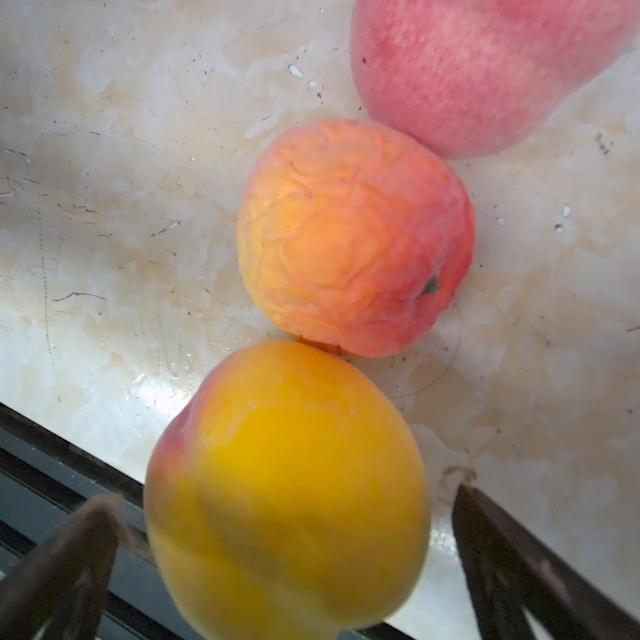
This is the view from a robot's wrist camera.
Looking at the wrinkled orange peach @ [355, 238], how wide is it in centimeters? Return JSON.
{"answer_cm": 7.1}
How far is the yellow peach @ [283, 443] located from the wrinkled orange peach @ [355, 238] in centimeters? Return JSON.
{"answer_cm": 5.0}
